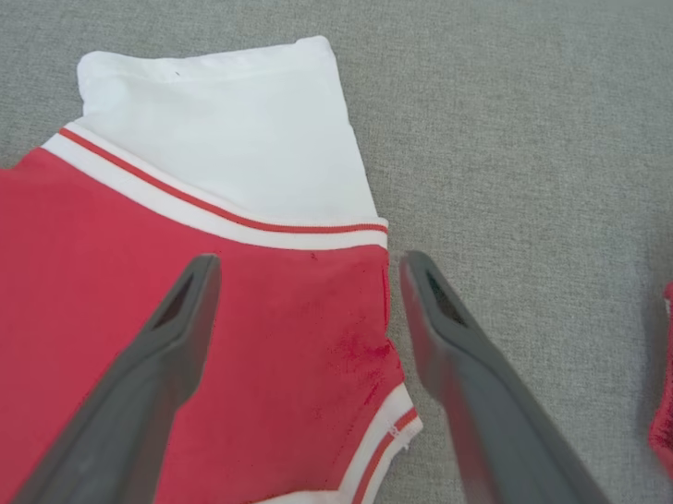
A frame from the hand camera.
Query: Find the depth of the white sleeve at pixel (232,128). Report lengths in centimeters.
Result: 22.4 centimeters
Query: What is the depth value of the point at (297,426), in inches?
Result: 7.1 inches
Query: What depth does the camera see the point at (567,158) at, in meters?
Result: 0.235 meters
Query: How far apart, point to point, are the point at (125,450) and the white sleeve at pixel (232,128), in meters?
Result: 0.185 meters
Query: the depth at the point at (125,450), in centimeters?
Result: 6.4 centimeters
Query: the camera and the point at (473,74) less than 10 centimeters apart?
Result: no
